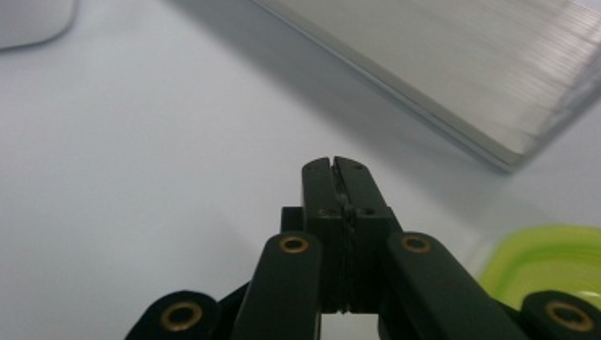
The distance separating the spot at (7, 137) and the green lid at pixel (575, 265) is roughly 11.9in.
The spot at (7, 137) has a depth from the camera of 7.7in.
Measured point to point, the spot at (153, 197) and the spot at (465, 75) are 7.4in apart.
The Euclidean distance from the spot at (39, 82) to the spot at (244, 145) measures 5.4in.
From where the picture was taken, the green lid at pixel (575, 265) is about 6.5in away.
